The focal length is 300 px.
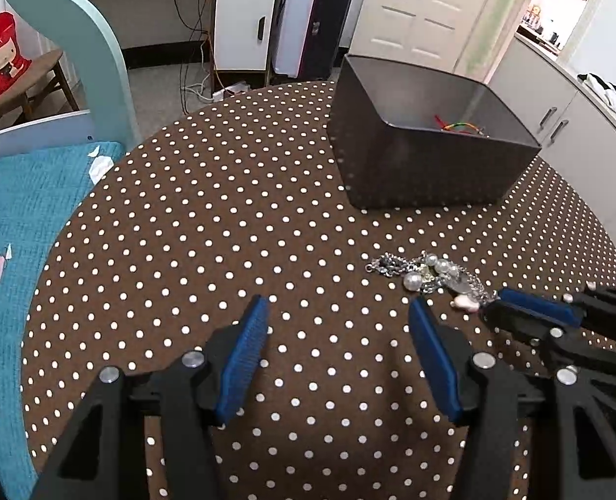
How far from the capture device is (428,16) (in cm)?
144.3

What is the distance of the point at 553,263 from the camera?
0.200 m

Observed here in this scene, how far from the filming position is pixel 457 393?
0.065 metres

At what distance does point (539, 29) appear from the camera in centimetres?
291.0

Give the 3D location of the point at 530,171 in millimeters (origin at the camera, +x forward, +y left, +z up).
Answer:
(268, -255, 87)

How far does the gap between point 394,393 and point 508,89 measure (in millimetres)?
1271

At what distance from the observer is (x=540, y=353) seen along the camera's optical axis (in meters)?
0.119

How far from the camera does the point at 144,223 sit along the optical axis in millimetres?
167

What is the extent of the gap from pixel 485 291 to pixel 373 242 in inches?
3.09

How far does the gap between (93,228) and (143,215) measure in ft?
0.124

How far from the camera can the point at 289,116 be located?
242 mm

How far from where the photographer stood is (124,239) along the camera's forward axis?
15.9cm

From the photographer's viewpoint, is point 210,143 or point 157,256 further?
point 210,143

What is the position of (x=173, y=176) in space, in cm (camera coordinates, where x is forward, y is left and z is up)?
(19.0, 9.5, 4.9)

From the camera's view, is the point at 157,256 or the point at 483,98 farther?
the point at 483,98

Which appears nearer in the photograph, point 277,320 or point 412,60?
point 277,320

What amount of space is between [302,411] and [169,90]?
1779 mm

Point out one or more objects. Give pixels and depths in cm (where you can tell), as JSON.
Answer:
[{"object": "dark grey open box", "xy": [429, 140], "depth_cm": 15.0}, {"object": "brown polka-dot round table", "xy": [240, 228], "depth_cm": 17.6}, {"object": "teal bed cover", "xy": [0, 228]}, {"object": "colourful braided cord", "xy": [461, 126]}]
